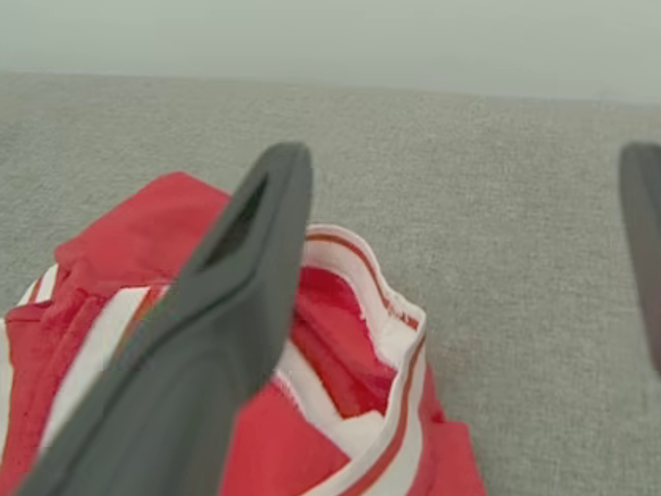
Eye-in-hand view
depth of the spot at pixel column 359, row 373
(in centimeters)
About 28.8cm from the camera.
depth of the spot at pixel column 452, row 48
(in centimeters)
About 65.5cm from the camera.
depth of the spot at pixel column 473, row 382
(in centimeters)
About 29.8cm from the camera.
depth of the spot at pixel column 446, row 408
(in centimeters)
About 29.1cm from the camera.
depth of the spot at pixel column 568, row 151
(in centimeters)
About 41.4cm from the camera.
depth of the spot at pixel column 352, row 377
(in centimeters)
About 29.3cm from the camera.
